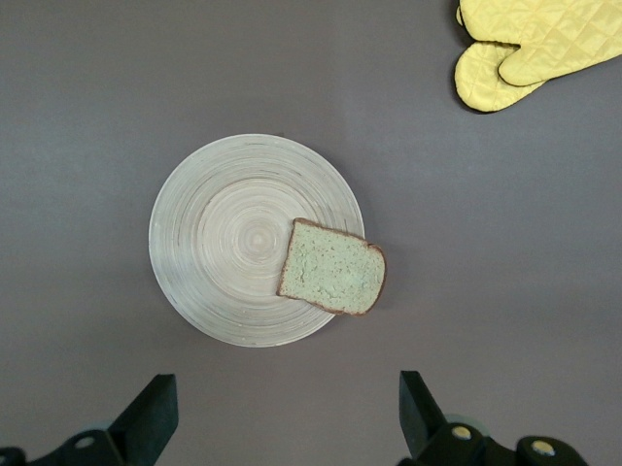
From the lens, point [229, 84] is about 21.4 in away.
From the lens, point [51, 116] is about 21.5 in away.
From the lens, point [4, 322] is about 22.8 in away.
From the lens, point [193, 175] is about 20.8 in away.
From the lens, point [120, 403] is about 23.4 in away.
